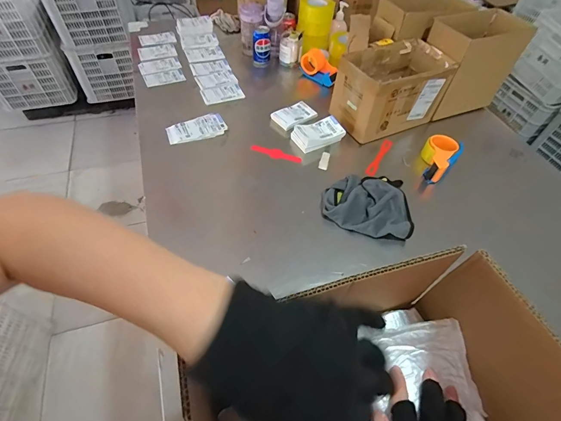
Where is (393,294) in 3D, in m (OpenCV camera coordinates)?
(0.133, 0.100, 0.373)

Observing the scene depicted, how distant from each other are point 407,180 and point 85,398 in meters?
1.438

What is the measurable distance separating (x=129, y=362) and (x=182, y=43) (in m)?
1.272

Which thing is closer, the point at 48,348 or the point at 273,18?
the point at 273,18

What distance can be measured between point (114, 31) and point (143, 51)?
749 mm

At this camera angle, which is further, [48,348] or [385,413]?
[48,348]

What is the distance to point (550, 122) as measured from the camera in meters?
1.689

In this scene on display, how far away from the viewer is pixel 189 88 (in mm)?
1049

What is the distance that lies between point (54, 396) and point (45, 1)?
1.732 metres

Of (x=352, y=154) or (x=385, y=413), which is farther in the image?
(x=352, y=154)

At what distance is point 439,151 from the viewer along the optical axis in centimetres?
83.6

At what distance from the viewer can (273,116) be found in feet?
3.162

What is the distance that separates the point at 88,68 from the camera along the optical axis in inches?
69.05

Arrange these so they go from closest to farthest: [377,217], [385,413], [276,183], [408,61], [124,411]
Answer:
[385,413] < [377,217] < [276,183] < [408,61] < [124,411]

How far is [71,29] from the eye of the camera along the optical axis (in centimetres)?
160.0

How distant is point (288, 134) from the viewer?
0.955m

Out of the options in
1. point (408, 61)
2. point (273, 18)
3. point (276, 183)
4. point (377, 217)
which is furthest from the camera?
point (273, 18)

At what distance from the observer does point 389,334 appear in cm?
36.8

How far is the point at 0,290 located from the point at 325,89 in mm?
1131

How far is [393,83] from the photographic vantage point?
0.808 metres

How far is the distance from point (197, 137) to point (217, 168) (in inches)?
4.84

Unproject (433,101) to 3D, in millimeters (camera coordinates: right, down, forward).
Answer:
(456, -325, 940)

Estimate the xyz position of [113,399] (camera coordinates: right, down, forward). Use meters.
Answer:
(-0.652, 0.736, 1.227)
